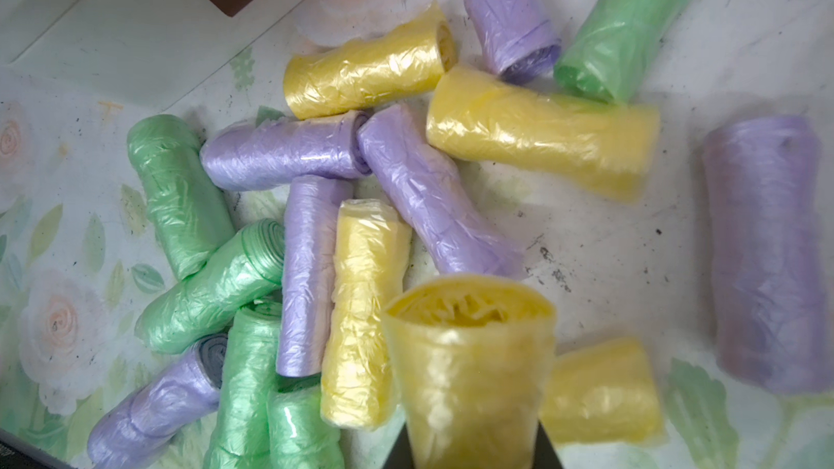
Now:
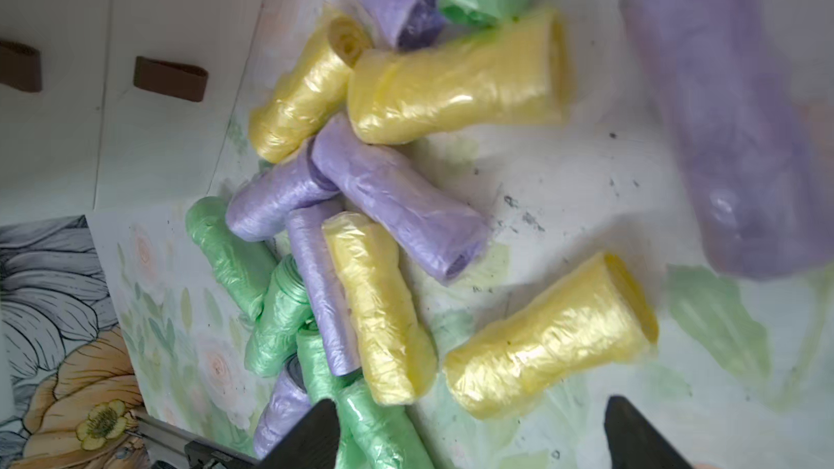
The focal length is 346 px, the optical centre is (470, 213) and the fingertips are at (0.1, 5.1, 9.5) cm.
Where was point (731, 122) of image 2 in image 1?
[781, 260]
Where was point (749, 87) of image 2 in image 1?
[800, 238]
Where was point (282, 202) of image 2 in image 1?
[297, 162]
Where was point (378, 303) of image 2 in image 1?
[376, 308]
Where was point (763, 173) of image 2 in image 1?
[792, 307]
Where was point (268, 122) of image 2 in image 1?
[318, 75]
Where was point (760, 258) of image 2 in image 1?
[771, 374]
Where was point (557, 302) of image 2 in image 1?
[580, 365]
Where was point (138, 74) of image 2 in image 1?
out of view
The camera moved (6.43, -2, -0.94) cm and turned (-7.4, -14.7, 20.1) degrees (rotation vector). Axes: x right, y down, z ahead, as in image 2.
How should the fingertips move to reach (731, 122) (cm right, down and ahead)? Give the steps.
In image 1: (781, 260)
Lens distortion: small
With the camera's turn undone = (781, 260) rotated by (7.4, 14.7, -20.1) degrees = (988, 55)
Disparity in x = 988 - 731 = 257 px
Pixels from centre = 988 - 470 = 518 px
Depth = (focal length * move right - pixels from centre * move ahead) / disparity = (346 * 6.43 - 518 * (-0.94)) / 257 = (2224.78 - (-486.92)) / 257 = 2711.7 / 257 = 10.6 cm
Right of the camera ~ 8.1 cm
Down from the camera ~ -2.6 cm
Offset = (right, down, depth) - fingertips = (8.1, -2.6, 10.6) - (0.1, 5.1, 9.5) = (8.0, -7.7, 1.1) cm
Between the fingers? no
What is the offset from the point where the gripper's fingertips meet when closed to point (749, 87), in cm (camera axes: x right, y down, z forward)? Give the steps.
In image 1: (800, 238)
Lens distortion: small
With the camera's turn undone = (800, 238) rotated by (7.4, 14.7, -20.1) degrees = (1016, 13)
Disparity in x = 1016 - 749 = 267 px
Pixels from centre = 1016 - 470 = 546 px
Depth = (focal length * move right - pixels from centre * move ahead) / disparity = (346 * 6.43 - 546 * (-0.94)) / 267 = (2224.78 - (-513.24)) / 267 = 2738.02 / 267 = 10.3 cm
Right of the camera ~ 8.4 cm
Down from the camera ~ -3.5 cm
Offset = (right, down, depth) - fingertips = (8.4, -3.5, 10.3) - (0.1, 5.1, 9.5) = (8.3, -8.6, 0.8) cm
Between the fingers? no
